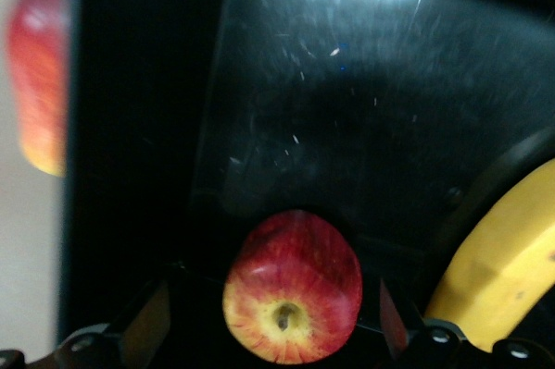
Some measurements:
Shifting the apple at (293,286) which way, left or right in the camera view, would widen the horizontal gap between it and the banana?
a. left
b. right
=> a. left
Suppose the apple and the banana swapped positions. From the camera's view, which side of the banana would the apple sit on, right or left?
a. left
b. right
=> b. right
